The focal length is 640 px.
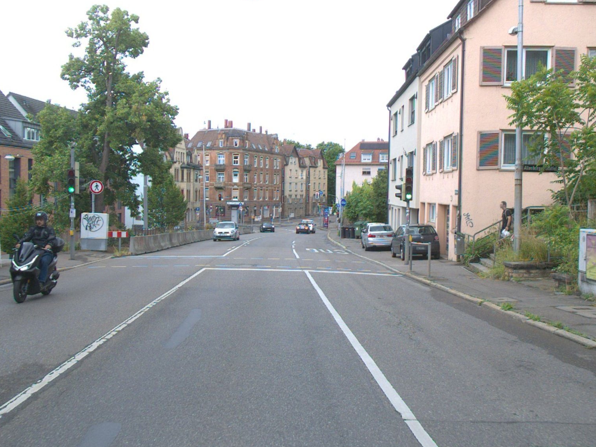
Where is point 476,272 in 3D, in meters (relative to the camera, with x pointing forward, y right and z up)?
(21.39, 5.98, -1.56)

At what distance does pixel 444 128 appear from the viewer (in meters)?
27.4

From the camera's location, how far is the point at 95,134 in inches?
1489

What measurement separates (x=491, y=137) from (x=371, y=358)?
710 inches

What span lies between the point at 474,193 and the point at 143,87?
66.4ft

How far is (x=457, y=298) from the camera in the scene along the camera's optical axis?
14464 millimetres

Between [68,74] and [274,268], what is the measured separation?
70.1ft

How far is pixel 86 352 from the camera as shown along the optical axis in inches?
299

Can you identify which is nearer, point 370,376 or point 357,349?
point 370,376

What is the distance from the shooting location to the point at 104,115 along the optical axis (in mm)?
37658

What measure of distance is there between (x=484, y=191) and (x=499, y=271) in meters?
5.83

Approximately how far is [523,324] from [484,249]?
12.1m

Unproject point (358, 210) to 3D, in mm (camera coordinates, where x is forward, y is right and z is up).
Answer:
(48597, 4604, 982)

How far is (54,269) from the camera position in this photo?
13114 mm

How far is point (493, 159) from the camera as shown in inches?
931

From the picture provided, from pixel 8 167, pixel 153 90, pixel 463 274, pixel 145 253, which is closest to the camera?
pixel 463 274

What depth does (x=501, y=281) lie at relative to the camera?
1765cm

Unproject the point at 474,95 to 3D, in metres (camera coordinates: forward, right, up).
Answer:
(23.60, 6.54, 4.53)

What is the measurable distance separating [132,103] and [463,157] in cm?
2077

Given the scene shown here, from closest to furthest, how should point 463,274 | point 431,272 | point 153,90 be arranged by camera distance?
point 431,272 → point 463,274 → point 153,90

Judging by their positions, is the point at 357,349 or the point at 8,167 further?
the point at 8,167

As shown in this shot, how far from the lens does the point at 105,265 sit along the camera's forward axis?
23.1m

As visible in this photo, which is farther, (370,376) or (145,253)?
(145,253)
